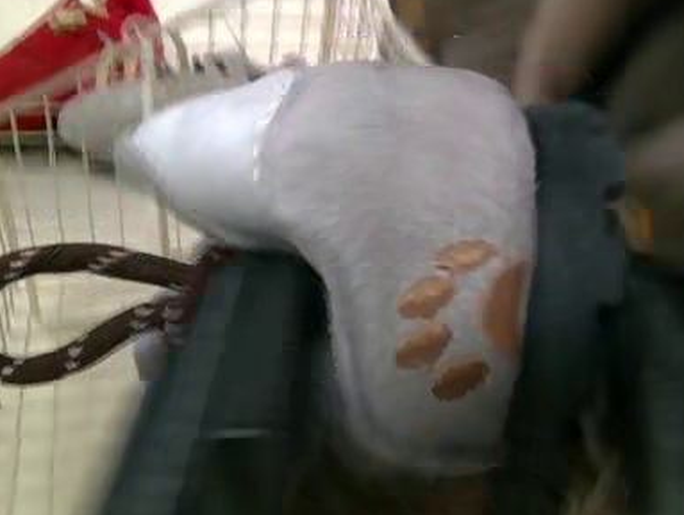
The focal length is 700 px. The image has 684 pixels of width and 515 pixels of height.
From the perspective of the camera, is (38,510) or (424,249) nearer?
(424,249)

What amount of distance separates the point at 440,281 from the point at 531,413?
18 mm

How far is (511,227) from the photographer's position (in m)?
0.07

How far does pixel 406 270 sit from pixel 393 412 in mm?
14

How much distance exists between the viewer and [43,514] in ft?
0.86

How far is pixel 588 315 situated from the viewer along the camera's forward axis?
0.225 feet

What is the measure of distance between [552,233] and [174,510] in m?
0.05

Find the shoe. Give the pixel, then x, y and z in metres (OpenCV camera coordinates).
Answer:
(397, 219), at (0.005, -0.004, 0.065)

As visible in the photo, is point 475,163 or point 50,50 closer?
point 475,163

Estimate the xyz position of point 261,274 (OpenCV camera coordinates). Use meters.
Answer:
(-0.008, 0.002, 0.071)

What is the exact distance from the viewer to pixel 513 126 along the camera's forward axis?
0.235 feet

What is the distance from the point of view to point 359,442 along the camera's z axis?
70mm

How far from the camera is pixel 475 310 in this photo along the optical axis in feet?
0.21

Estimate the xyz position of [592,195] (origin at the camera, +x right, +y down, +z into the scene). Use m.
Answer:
(0.026, -0.006, 0.071)

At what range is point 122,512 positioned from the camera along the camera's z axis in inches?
2.82

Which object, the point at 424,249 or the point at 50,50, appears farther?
the point at 50,50

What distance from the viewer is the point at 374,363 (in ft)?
0.21
